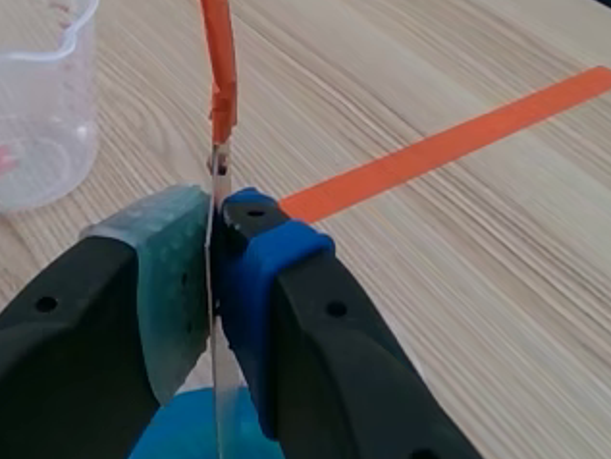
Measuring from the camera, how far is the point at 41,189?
326 millimetres

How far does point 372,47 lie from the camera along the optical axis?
1.478 feet

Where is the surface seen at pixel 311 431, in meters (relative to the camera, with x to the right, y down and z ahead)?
(0.001, 0.022, 0.085)

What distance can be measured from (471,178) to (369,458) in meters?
0.318

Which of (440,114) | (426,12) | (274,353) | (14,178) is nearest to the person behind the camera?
(274,353)

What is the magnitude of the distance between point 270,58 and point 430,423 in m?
0.384

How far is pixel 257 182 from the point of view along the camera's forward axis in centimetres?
35.9

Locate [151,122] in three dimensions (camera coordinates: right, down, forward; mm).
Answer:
(-79, -55, 382)

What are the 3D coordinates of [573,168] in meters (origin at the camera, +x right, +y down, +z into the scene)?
(0.135, -0.031, 0.381)

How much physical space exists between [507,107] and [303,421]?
0.357 meters

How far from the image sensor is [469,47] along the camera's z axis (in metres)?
0.459

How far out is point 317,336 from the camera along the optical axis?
84 mm

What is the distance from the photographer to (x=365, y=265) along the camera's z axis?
0.326m

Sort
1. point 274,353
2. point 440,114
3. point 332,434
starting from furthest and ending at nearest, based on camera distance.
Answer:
point 440,114 → point 274,353 → point 332,434

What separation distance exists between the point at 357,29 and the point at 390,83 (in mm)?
60

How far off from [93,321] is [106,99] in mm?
323

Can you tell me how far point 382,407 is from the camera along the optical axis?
0.072m

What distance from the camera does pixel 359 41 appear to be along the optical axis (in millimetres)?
455

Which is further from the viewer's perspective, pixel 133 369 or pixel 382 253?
pixel 382 253

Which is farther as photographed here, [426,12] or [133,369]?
[426,12]

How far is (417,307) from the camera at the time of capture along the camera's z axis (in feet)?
1.023

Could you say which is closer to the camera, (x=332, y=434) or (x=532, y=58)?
(x=332, y=434)
